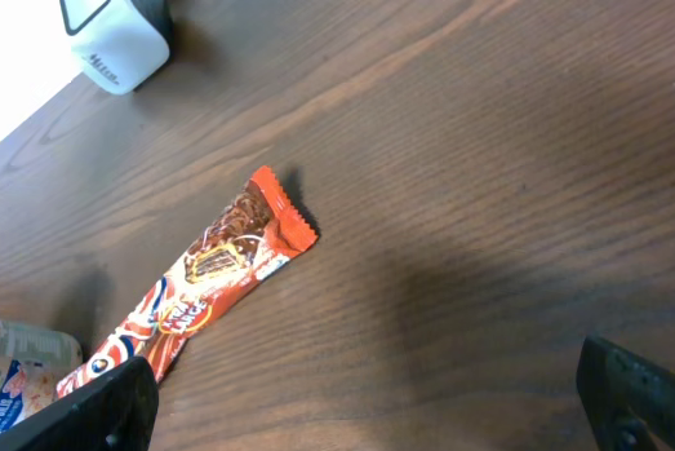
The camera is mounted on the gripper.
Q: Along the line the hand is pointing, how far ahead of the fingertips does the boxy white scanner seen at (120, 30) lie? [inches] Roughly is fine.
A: ~13in
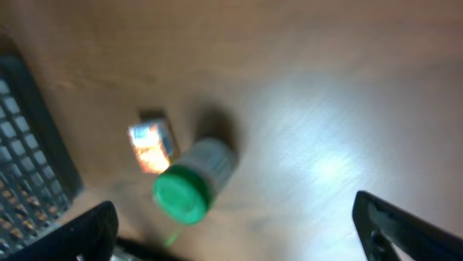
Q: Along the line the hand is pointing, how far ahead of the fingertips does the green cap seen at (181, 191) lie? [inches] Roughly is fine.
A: ~5in
